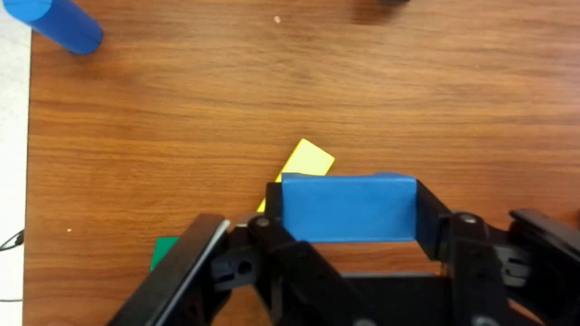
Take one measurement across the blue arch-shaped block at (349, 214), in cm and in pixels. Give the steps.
Physical span ≈ 3.1 cm
Edges: (349, 176), (350, 242)
Apparent span = sqrt((350 - 349)^2 + (242 - 176)^2) = 66 px
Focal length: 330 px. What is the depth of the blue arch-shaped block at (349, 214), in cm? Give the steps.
Distance = focal length * physical span / apparent span = 330 * 3.1 / 66 = 15.5 cm
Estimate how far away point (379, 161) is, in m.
0.27
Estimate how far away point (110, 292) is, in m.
0.26
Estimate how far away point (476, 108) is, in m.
0.27
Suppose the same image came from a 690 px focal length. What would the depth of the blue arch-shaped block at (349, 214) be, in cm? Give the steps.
Distance = focal length * physical span / apparent span = 690 * 3.1 / 66 = 32.4 cm
